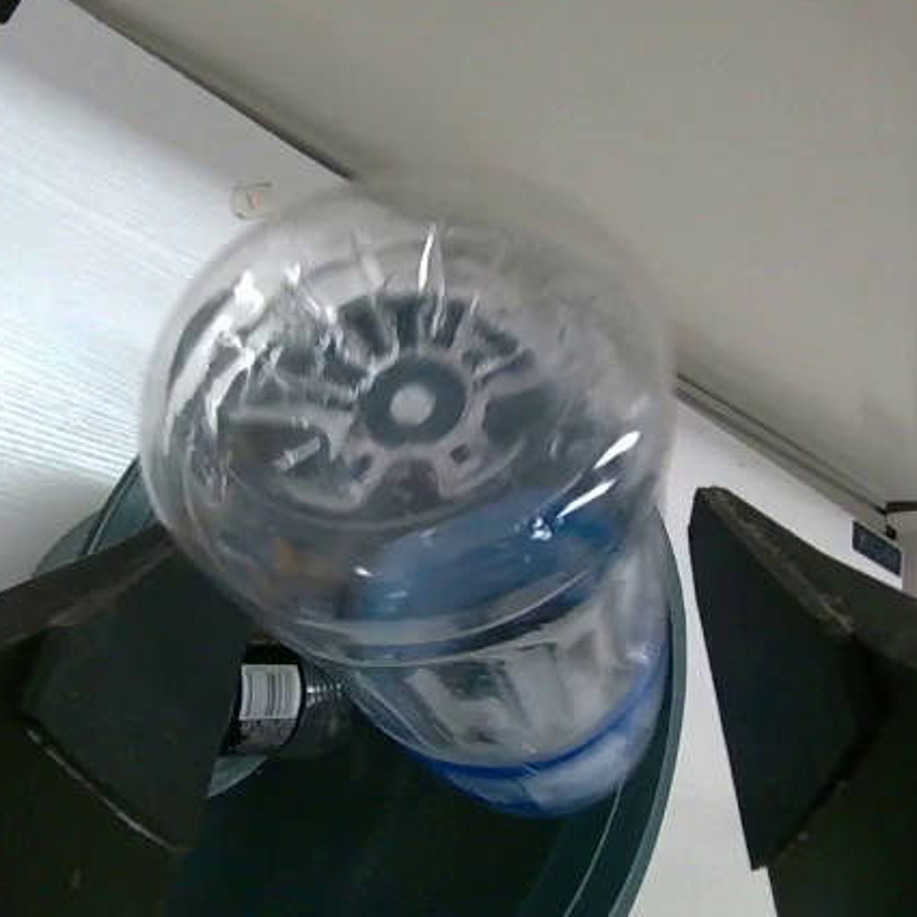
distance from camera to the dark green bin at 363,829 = 14 inches
